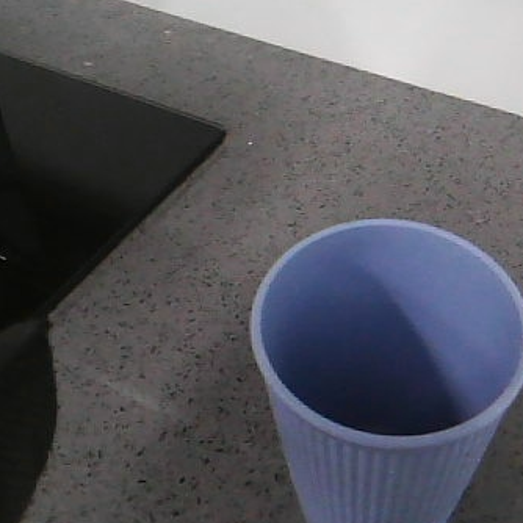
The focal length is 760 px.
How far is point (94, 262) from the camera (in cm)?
38.2
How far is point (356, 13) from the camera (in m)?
0.501
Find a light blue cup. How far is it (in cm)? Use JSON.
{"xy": [393, 340], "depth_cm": 28.6}
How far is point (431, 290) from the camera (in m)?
0.268
